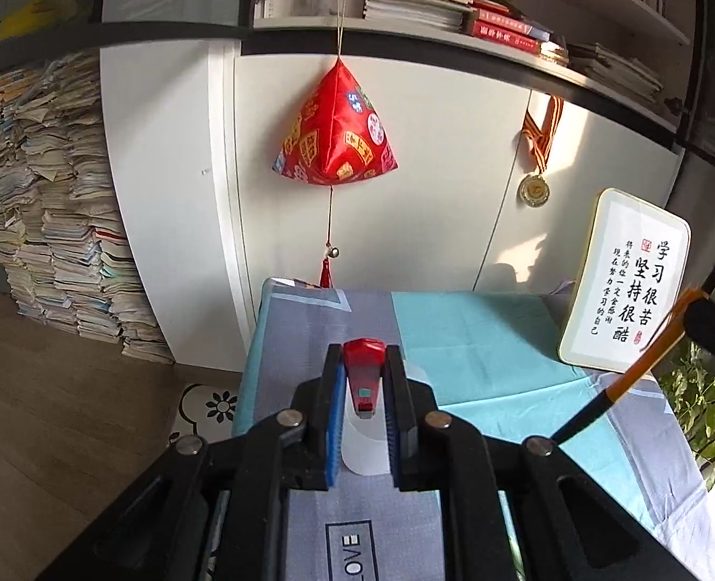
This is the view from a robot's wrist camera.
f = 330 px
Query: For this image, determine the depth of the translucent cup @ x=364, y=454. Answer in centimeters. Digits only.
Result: 23.4
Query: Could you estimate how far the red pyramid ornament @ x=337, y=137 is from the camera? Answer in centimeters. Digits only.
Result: 38.7
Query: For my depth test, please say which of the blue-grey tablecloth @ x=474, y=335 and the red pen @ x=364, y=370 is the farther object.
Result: blue-grey tablecloth
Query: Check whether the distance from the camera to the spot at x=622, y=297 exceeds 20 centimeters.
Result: yes
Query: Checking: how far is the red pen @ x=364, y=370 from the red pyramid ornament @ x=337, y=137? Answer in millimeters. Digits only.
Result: 350
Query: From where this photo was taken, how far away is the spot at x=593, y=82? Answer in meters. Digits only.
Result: 0.431
